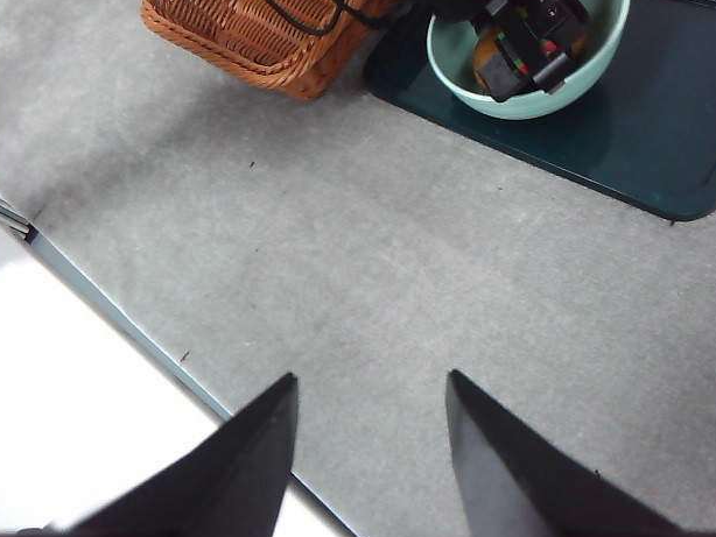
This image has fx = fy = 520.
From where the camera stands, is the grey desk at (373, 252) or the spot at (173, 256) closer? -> the grey desk at (373, 252)
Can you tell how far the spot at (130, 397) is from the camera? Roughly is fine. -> around 15 inches
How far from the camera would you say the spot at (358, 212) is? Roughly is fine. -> around 15 inches
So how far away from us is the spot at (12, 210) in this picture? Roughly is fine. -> around 19 inches
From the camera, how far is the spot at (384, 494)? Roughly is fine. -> around 12 inches
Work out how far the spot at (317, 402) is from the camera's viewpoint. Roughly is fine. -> around 13 inches
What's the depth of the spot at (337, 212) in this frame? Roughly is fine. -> around 15 inches
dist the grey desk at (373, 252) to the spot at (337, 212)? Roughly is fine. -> around 2 inches
